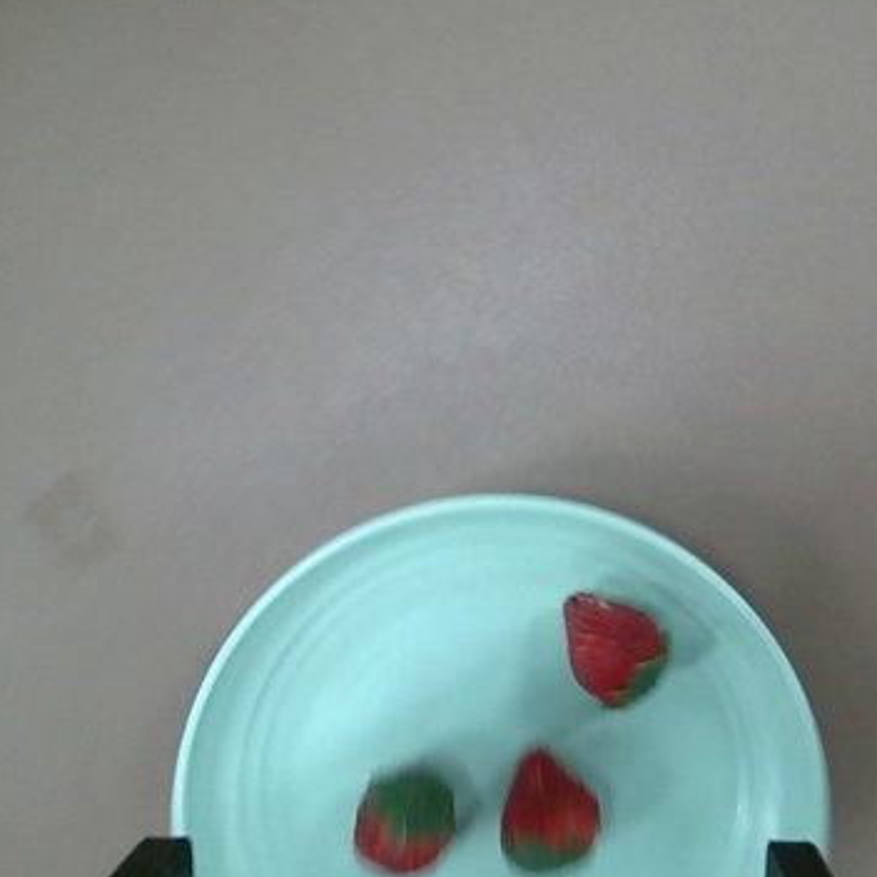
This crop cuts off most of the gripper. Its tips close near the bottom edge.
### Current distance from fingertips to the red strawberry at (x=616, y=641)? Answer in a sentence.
That's about 12.9 centimetres.

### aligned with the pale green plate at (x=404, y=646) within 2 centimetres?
Nope.

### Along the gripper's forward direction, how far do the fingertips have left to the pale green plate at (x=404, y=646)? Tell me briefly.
Something like 14.7 centimetres.

